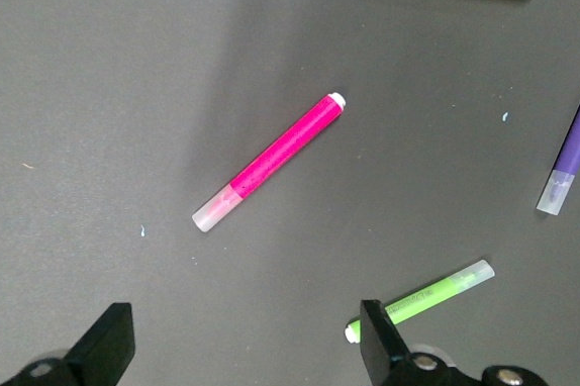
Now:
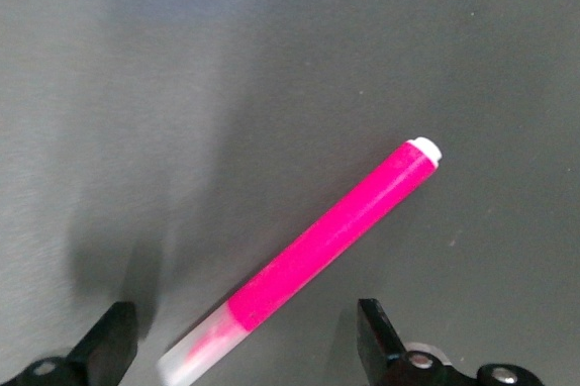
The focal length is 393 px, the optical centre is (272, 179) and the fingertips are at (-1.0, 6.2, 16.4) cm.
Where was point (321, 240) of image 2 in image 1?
[277, 151]
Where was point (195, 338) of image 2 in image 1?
[212, 203]
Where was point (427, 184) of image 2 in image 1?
[340, 122]
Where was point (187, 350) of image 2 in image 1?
[208, 209]
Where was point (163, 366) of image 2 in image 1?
[194, 218]
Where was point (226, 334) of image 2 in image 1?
[229, 199]
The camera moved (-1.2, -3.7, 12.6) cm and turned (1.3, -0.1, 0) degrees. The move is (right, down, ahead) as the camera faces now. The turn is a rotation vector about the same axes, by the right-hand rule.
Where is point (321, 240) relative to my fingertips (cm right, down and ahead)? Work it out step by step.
In image 1: (277, 151)
Lens distortion: small
Without the rotation = (277, 151) rotated by (-1.3, 0.1, 0) degrees = (278, 160)
Disparity in y = 160 − 240 = -80 px
Pixels from centre = 160 − 179 = -19 px
Depth = (focal length × move down − pixels from centre × move ahead) ÷ disparity = (393 × (-3.7) − (-19) × 12.6) ÷ (-80) = (-1454.1 − (-239.4)) ÷ (-80) = -1214.7 ÷ (-80) = 15.2 cm
Right of the camera = (x − centre x) × depth ÷ focal length = (321 − 272) × 15.2 ÷ 393 = 1.9 cm
Down from the camera = (y − centre y) × depth ÷ focal length = (240 − 179) × 15.2 ÷ 393 = 2.4 cm
From the fingertips = (right, down, depth) − fingertips = (1.9, 2.4, 15.2) − (-1.0, 6.2, 16.4) = (2.9, -3.8, -1.2) cm
Between the fingers? no
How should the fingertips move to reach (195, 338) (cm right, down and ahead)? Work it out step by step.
In image 1: (212, 203)
Lens distortion: small
Without the rotation = (212, 203) rotated by (-1.3, 0.1, 0) degrees = (213, 212)
Disparity in y = 212 − 338 = -126 px
Pixels from centre = 212 − 179 = 33 px
Depth = (focal length × move down − pixels from centre × move ahead) ÷ disparity = (393 × (-3.7) − 33 × 12.6) ÷ (-126) = (-1454.1 − 415.8) ÷ (-126) = -1869.9 ÷ (-126) = 14.8 cm
Right of the camera = (x − centre x) × depth ÷ focal length = (195 − 272) × 14.8 ÷ 393 = -2.9 cm
Down from the camera = (y − centre y) × depth ÷ focal length = (338 − 179) × 14.8 ÷ 393 = 6.0 cm
From the fingertips = (right, down, depth) − fingertips = (-2.9, 6.0, 14.8) − (-1.0, 6.2, 16.4) = (-1.9, -0.2, -1.6) cm
Between the fingers? yes
